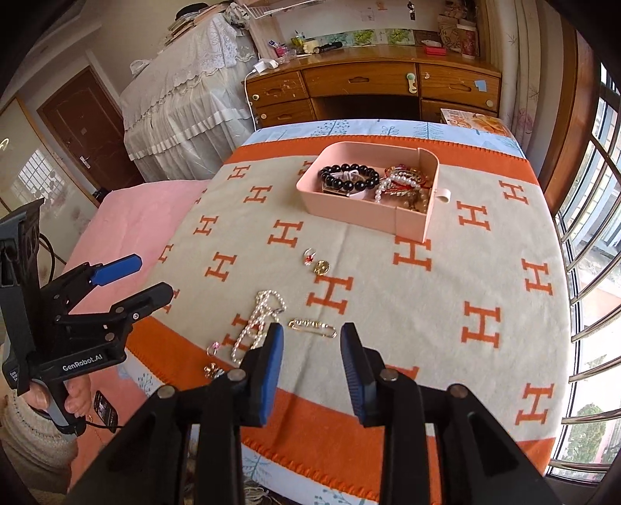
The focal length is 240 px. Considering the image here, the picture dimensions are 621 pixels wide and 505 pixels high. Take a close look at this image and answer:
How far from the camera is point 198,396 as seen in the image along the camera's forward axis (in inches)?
2.54

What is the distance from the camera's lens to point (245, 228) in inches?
14.22

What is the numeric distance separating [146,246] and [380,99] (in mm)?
1155

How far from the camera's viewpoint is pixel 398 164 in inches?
12.72

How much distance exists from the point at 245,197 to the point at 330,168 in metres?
0.162

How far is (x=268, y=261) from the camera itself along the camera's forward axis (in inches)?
12.35

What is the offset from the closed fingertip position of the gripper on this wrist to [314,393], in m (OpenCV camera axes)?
(0.002, 0.088, 0.083)

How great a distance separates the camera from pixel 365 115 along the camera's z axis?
1.038 m

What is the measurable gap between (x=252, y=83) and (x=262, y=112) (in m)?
0.185

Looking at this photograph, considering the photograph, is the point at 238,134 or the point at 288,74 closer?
the point at 288,74

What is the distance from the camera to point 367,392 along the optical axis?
0.234 ft

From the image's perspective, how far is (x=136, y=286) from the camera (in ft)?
1.941

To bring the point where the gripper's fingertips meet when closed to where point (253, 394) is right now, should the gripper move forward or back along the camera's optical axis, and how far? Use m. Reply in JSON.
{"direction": "back", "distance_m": 0.061}

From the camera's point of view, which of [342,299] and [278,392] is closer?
[278,392]

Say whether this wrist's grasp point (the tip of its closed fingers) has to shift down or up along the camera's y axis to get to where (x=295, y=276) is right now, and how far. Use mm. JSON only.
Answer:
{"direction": "up", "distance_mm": 26}

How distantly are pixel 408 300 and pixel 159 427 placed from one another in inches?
9.37

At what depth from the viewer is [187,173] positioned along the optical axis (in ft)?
4.961

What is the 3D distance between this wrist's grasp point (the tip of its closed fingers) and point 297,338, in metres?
0.126

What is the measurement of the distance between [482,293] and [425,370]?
10.6cm

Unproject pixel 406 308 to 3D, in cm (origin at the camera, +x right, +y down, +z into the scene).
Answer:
(9.8, 4.2, 23.0)

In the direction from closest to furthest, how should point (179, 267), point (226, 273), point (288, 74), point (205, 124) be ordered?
point (226, 273) < point (179, 267) < point (288, 74) < point (205, 124)

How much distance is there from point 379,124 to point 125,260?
512 millimetres

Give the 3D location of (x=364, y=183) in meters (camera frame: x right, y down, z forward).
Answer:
(0.071, -0.113, 0.297)

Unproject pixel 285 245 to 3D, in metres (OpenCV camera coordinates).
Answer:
(-0.035, -0.030, 0.319)

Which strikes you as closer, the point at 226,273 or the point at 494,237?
the point at 494,237

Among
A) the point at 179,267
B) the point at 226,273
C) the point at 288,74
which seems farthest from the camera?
the point at 288,74

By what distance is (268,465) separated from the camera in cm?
17.8
